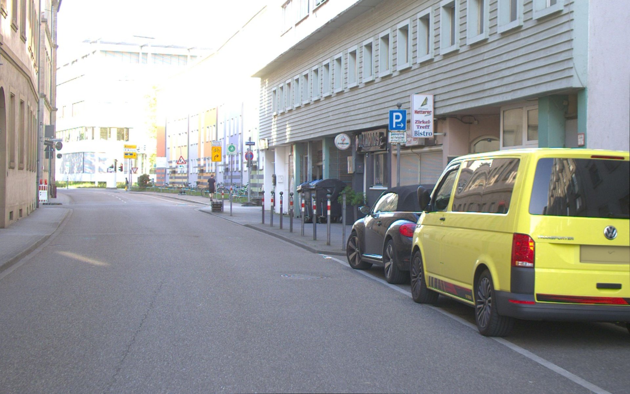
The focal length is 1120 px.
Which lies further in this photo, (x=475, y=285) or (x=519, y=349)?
(x=475, y=285)

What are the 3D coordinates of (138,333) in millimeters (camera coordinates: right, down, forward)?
(-1698, 1360, 10965)

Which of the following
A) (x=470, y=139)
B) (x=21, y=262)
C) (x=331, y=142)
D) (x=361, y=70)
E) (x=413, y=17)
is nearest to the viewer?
(x=21, y=262)

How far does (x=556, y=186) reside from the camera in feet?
34.6

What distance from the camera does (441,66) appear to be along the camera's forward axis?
86.0 ft

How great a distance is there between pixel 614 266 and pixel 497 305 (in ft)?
4.10

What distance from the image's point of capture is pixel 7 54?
94.4 feet

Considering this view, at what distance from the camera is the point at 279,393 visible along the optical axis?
8.03 m

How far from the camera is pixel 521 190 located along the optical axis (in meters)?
10.6

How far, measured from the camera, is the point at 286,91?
159 feet

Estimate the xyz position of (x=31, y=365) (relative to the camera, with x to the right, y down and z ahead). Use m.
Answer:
(-2.28, 1.39, 9.13)

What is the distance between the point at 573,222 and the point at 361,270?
28.5 ft

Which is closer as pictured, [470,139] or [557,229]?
[557,229]

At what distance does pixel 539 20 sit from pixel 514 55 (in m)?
1.43

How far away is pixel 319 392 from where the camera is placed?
812cm

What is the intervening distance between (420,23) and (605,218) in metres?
17.9

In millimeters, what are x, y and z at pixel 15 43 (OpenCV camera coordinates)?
(-8187, -4084, 30944)

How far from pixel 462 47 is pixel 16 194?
14.4 m

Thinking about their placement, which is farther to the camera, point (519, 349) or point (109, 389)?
point (519, 349)

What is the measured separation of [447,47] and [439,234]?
41.7ft

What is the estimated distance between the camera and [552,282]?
10.4 meters

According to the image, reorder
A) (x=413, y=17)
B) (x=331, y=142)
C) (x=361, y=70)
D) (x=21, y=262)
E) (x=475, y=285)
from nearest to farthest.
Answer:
(x=475, y=285), (x=21, y=262), (x=413, y=17), (x=361, y=70), (x=331, y=142)

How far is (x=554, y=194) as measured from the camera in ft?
34.3
